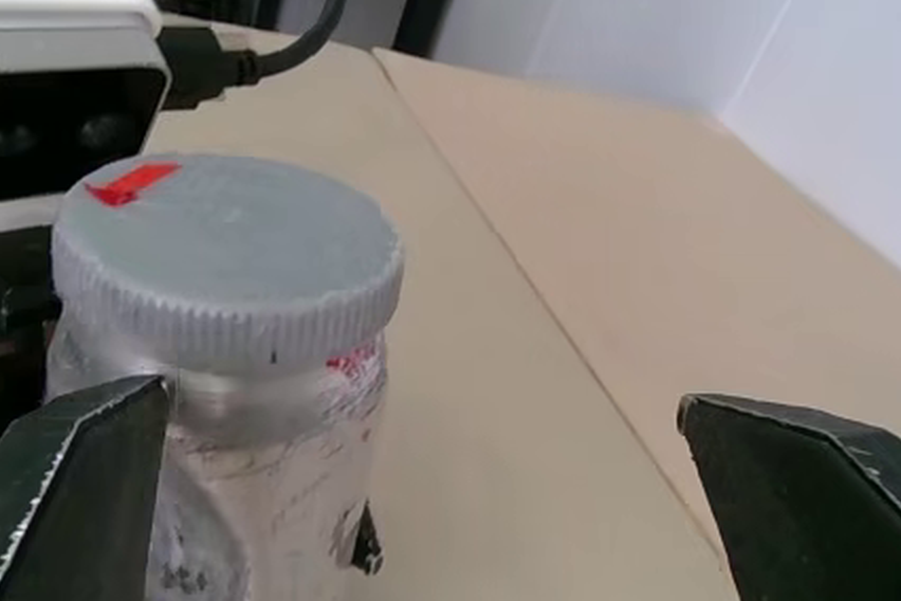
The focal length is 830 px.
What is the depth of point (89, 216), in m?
0.13
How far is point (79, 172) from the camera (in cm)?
16.9
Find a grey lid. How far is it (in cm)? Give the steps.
Pixel: (242, 265)
Endpoints: (53, 263), (400, 263)
Span in pixels = 400 - 53 = 347 px
True span: about 5.3 cm
Depth = focal length * true span / span in pixels = 830 * 5.3 / 347 = 12.7 cm
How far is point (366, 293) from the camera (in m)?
0.12
